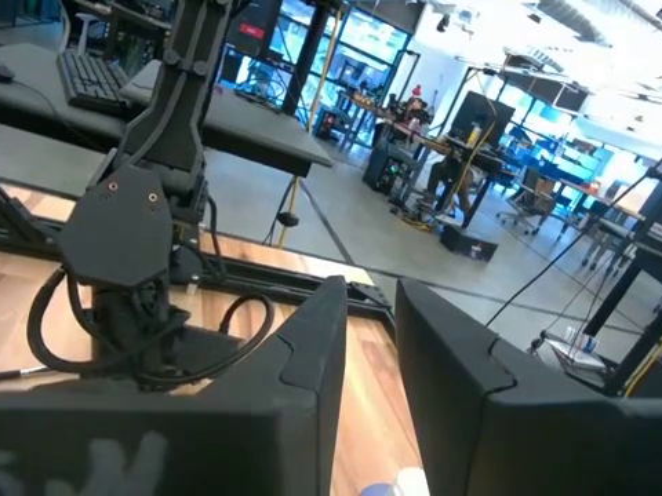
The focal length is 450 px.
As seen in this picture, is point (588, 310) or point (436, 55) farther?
point (436, 55)

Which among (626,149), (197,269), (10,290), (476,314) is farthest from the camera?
(626,149)

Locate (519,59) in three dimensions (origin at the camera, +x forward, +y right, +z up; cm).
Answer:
(523.5, 223.0, 222.7)

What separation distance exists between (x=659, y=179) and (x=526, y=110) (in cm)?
318.8

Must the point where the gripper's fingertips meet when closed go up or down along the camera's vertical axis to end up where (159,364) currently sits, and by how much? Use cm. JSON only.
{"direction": "down", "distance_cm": 6.6}

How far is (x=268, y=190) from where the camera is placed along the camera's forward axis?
3.77 metres

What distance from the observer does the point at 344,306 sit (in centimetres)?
9.4

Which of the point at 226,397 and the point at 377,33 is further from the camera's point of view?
the point at 377,33

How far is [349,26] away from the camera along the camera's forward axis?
17.184ft

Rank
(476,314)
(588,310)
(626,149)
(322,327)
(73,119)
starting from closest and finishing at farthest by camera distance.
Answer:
(322,327) < (73,119) < (476,314) < (588,310) < (626,149)

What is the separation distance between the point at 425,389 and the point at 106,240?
0.24 meters

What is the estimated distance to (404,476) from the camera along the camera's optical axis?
231mm

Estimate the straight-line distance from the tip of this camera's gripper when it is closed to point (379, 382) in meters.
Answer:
0.50

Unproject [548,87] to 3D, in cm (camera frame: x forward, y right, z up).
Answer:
(526.3, 258.9, 191.3)

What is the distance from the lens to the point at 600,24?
15.664 ft

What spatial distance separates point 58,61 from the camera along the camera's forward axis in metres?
1.14

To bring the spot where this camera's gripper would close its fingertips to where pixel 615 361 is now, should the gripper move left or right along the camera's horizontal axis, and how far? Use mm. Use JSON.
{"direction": "right", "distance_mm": 1846}

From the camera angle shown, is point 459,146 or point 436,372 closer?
point 436,372

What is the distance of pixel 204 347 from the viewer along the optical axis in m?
0.34

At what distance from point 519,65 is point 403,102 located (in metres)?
1.44

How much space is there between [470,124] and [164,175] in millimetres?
4645

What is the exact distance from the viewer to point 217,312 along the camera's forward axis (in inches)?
22.99

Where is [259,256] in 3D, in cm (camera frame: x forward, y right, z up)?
(75.4, -11.9, -1.5)

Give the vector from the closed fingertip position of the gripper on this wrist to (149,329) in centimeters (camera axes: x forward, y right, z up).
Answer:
(21.4, -14.3, -4.0)

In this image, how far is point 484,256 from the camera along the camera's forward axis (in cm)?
457.9

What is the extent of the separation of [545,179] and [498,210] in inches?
25.47

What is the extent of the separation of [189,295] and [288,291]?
149mm
